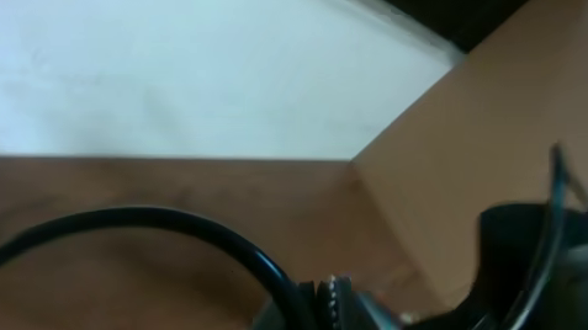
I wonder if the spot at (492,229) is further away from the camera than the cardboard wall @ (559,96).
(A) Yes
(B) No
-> B
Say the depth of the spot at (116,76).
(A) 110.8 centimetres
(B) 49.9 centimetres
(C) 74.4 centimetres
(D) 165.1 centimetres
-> B
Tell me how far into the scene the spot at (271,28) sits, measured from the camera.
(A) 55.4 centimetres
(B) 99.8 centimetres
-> A
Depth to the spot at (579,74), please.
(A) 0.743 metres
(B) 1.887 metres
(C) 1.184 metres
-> A
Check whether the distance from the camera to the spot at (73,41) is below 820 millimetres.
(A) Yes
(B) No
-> A
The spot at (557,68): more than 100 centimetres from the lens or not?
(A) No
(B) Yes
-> A
